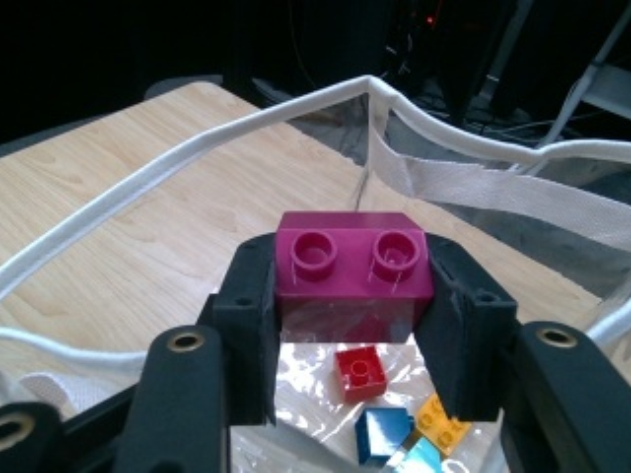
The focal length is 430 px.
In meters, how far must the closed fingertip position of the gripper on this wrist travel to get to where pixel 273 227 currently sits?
0.315

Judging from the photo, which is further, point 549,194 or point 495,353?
point 549,194

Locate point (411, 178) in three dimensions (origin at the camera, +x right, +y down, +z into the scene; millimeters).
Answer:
(54, -33, 243)

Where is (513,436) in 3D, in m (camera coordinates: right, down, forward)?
(0.032, 0.033, 0.070)

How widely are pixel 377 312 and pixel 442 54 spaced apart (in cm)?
200.2

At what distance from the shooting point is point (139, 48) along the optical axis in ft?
4.645

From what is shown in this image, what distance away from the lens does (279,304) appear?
87mm

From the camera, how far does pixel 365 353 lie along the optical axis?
1.040 feet

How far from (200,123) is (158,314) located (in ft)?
0.922

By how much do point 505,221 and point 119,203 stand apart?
239 millimetres

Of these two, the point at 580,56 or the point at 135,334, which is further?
the point at 580,56

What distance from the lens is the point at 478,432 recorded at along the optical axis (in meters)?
0.307

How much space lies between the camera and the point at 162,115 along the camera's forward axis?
0.539 metres

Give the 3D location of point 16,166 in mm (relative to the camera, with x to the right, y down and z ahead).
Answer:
(-313, -73, 442)

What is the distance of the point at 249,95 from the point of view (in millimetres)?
1672

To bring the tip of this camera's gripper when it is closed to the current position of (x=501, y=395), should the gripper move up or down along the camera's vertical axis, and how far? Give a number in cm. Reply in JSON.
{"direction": "down", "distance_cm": 2.1}

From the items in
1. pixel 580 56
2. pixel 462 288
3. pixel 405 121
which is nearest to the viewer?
pixel 462 288

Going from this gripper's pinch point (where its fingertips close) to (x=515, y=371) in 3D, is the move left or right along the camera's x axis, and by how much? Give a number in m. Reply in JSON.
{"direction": "right", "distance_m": 0.025}

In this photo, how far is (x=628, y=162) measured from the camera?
21.4cm

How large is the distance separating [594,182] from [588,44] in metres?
1.762

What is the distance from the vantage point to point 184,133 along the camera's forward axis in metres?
0.517

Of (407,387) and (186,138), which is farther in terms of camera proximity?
(186,138)

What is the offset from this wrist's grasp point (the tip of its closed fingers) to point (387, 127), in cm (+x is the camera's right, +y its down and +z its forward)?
(3.0, -6.4, 11.4)

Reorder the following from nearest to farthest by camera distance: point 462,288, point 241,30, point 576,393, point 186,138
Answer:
point 576,393
point 462,288
point 186,138
point 241,30

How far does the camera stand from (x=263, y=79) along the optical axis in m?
1.741

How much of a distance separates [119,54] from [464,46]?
4.209 feet

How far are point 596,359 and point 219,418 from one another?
0.180ft
